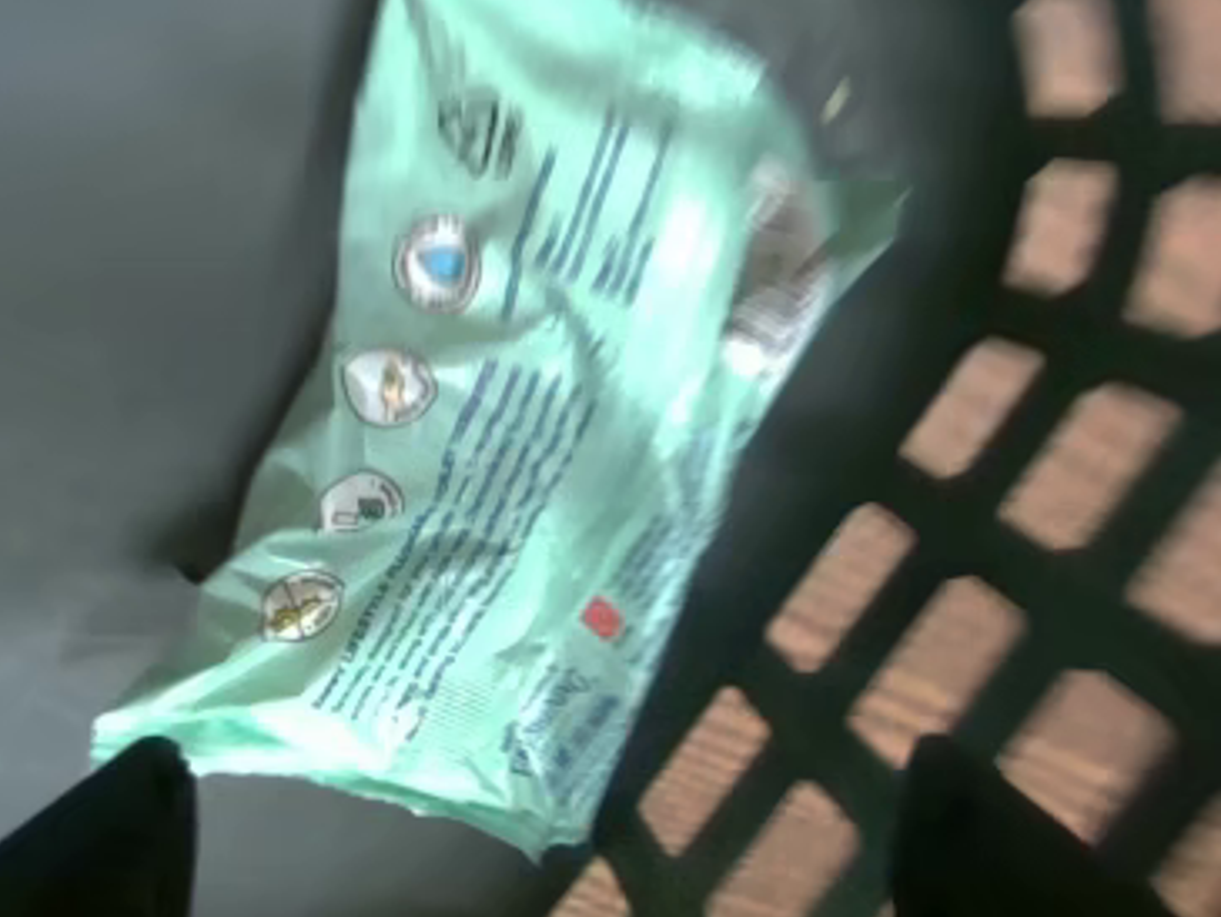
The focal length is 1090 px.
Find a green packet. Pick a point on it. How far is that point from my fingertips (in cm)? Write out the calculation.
Where the fingertips would meet: pixel (511, 796), depth ≈ 9.5 cm
Green packet: pixel (603, 252), depth ≈ 14.0 cm
Ahead = object depth − fingertip depth = 14.0 − 9.5 = 4.5 cm
Right of the fingertips ≈ 1.1 cm
Down from the fingertips ≈ -5.4 cm
Distance = √(ahead² + right² + down²) = √(4.5² + 1.1² + (-5.4)²) = 7.1 cm
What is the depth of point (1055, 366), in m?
0.150
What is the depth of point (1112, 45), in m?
0.138
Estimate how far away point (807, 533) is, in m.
0.175
